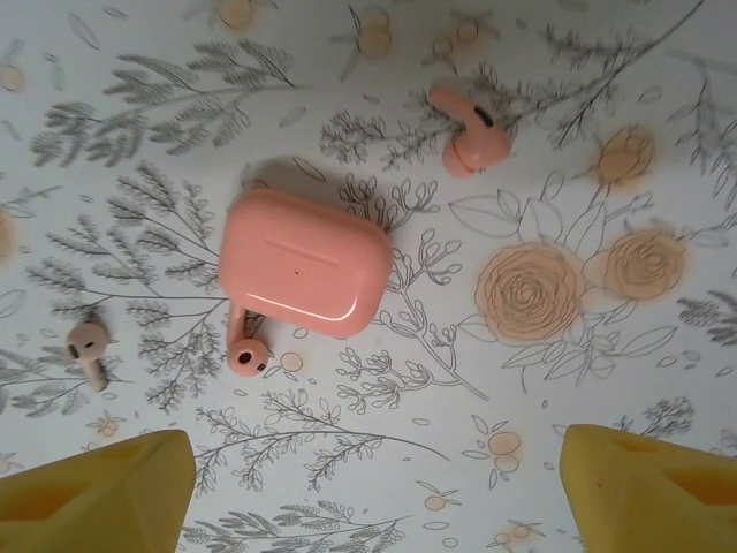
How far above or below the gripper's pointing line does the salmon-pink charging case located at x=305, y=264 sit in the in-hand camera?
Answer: Up: 12 millimetres
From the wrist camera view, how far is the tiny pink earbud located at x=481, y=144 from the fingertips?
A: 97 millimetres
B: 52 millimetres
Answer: A
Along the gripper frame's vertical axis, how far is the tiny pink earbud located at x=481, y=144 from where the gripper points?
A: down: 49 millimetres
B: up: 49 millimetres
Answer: B
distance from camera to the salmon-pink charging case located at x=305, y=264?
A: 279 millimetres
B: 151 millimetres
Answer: B
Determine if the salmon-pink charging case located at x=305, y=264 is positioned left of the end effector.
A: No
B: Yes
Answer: B
